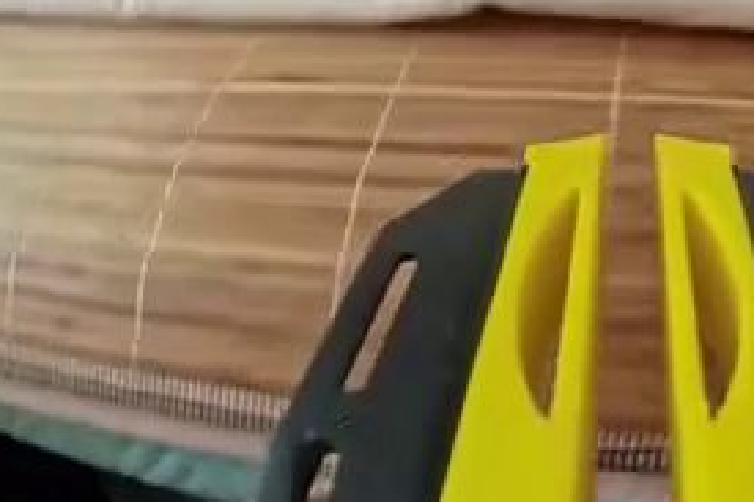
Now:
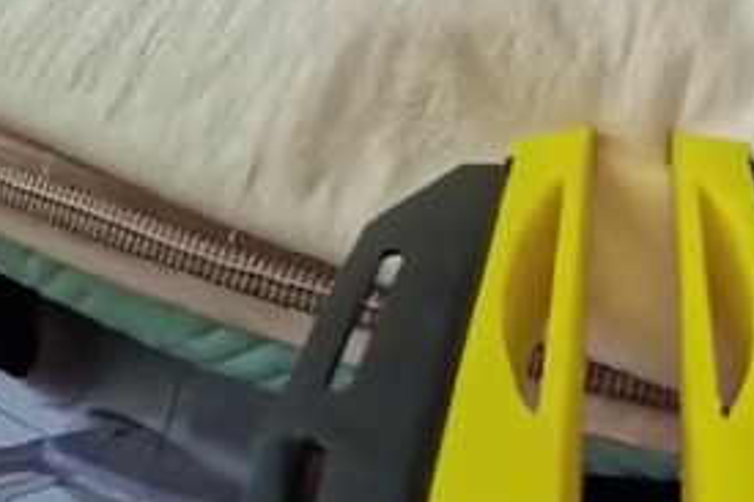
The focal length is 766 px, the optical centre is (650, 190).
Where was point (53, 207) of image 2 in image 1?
[152, 398]
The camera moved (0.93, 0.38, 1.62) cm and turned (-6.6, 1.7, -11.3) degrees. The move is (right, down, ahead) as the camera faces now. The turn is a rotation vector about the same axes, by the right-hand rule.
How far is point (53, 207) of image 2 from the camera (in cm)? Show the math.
Match in image 1: (152, 398)
Lens distortion: too large to triangulate
Estimated depth ≈ 18.9 cm
